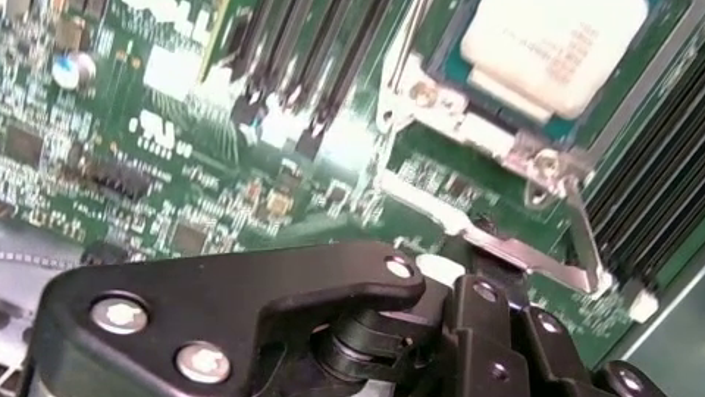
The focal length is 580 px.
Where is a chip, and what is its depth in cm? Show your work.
Position in the image: (22, 147)
Edges: (5, 140), (41, 152)
Span in pixels = sqrt((41 - 5)**2 + (152 - 140)**2) = 38 px
True span ~ 1.2 cm
Distance = focal length * true span / span in pixels = 580 * 1.2 / 38 = 18.3 cm
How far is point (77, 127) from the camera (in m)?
0.186
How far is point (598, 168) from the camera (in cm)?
19.2
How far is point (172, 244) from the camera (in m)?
0.209
